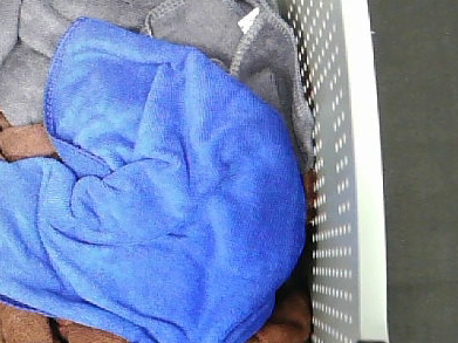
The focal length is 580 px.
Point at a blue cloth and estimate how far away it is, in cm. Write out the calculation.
Location: (159, 238)
Opposite edges: (56, 316), (171, 43)
Size in the image = √((171 - 56)² + (316 - 43)²) = 296 px
Physical size ≈ 17.0 cm
Depth = focal length · physical size / size in the image = 580 · 17.0 / 296 = 33.3 cm
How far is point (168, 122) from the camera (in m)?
0.327
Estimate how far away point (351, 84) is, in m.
0.245
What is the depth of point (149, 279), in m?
0.341
